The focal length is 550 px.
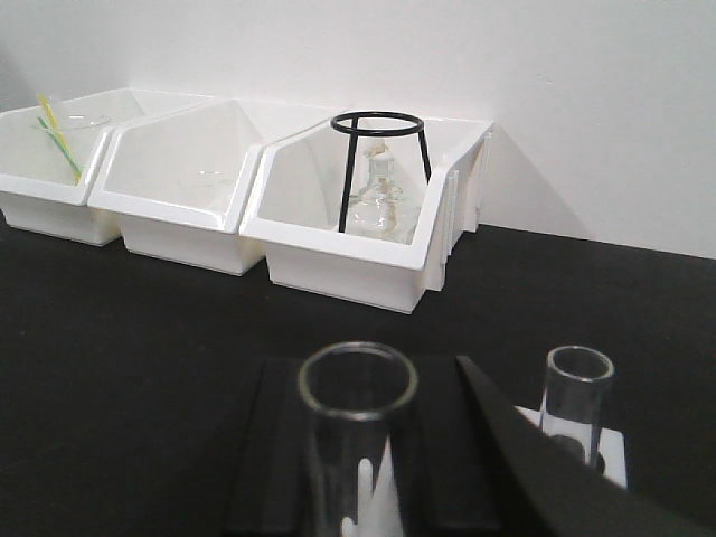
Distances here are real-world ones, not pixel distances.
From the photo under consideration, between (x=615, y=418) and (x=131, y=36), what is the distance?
2.190 feet

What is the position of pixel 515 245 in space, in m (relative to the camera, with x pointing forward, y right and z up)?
(0.549, 0.155, 0.004)

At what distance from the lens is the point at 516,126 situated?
1.806ft

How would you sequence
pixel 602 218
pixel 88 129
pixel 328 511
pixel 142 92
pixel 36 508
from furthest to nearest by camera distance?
pixel 142 92 > pixel 88 129 > pixel 602 218 > pixel 36 508 > pixel 328 511

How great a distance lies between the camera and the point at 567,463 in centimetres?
7.5

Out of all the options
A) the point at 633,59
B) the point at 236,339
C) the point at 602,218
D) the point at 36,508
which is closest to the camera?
the point at 36,508

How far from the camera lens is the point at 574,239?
564 mm

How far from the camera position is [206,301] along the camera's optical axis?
0.446m

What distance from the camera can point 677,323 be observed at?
1.386 feet

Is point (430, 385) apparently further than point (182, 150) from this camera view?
No

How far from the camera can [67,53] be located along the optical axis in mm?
737

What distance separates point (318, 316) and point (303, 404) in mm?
338

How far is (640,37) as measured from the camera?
482 mm

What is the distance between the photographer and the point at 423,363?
0.102 metres

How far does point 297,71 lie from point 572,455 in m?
0.595

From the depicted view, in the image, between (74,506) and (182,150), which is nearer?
(74,506)

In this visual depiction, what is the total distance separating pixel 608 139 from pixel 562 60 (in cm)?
8.5

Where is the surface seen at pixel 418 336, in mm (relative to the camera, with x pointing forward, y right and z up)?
(404, 44, -64)

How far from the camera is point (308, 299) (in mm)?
450

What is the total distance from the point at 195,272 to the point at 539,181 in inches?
13.67

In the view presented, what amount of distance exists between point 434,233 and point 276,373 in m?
0.313

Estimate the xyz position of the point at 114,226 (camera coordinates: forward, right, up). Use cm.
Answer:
(54.6, -23.8, 2.2)

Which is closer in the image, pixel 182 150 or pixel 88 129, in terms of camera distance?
pixel 182 150
